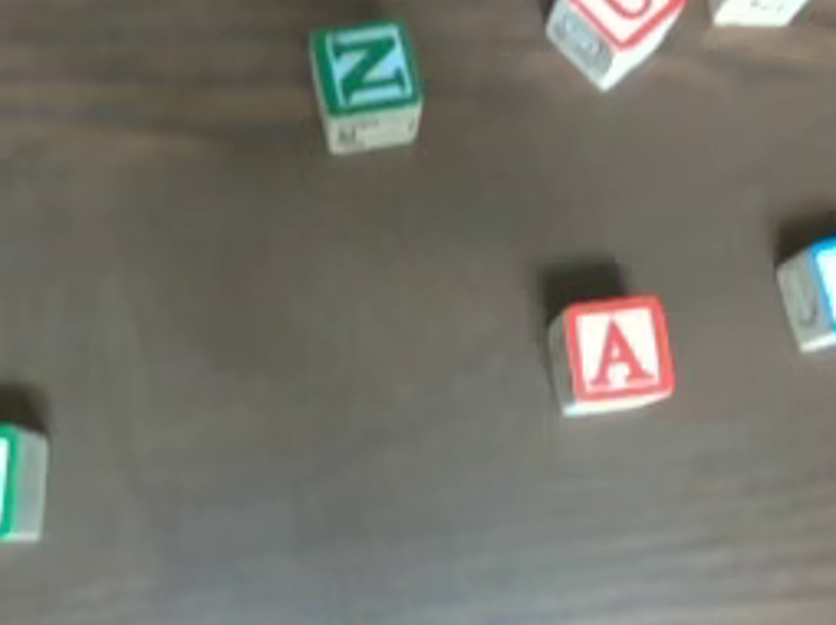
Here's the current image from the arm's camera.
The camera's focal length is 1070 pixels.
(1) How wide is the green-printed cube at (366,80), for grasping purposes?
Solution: 3.1 cm, roughly.
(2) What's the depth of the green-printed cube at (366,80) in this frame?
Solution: That's 32.0 cm.
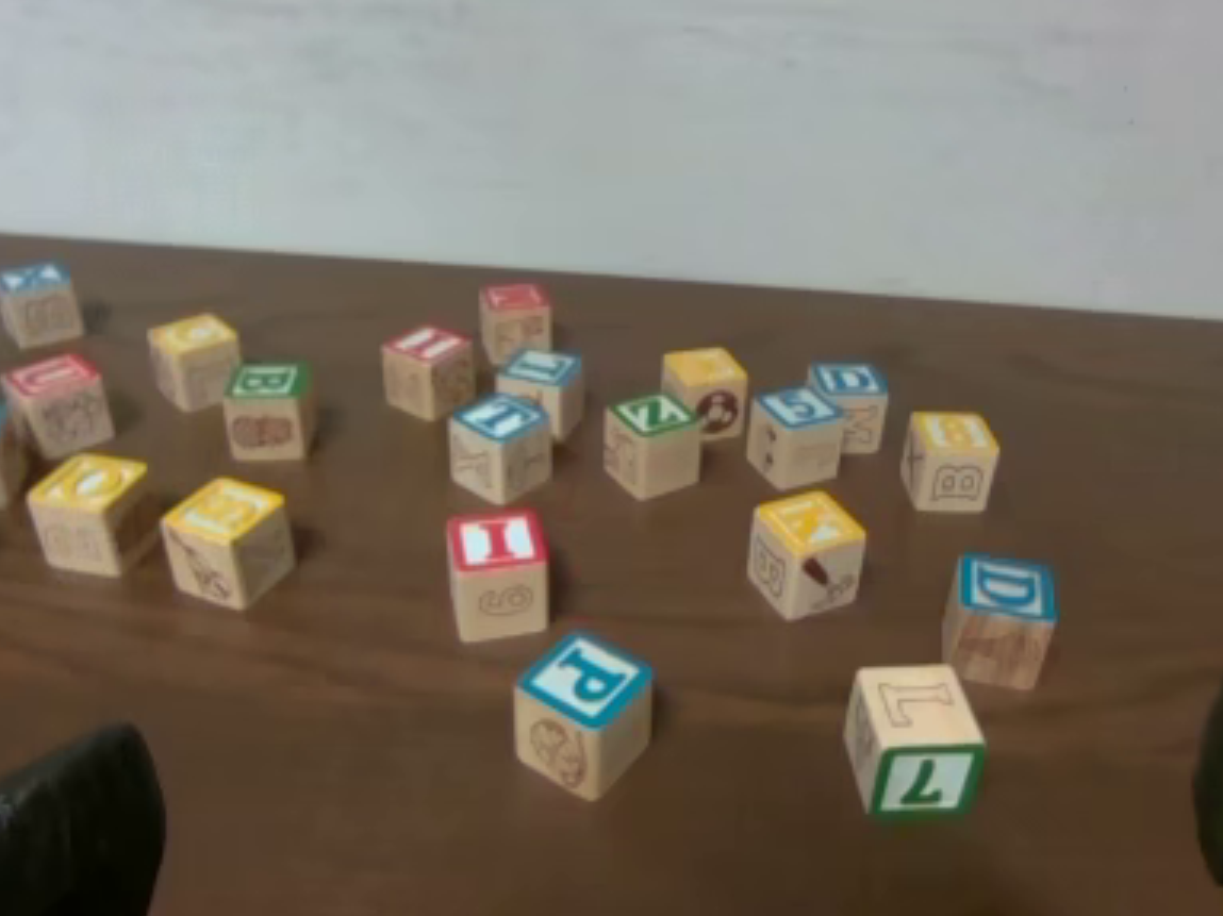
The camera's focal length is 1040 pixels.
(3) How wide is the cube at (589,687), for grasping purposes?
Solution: 4.0 cm, roughly.
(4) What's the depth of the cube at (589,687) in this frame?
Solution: That's 29.1 cm.
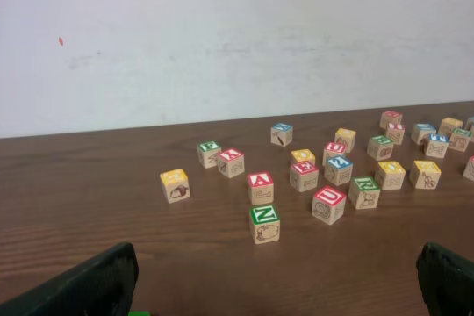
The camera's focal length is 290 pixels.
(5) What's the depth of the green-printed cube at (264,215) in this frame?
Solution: That's 31.4 cm.
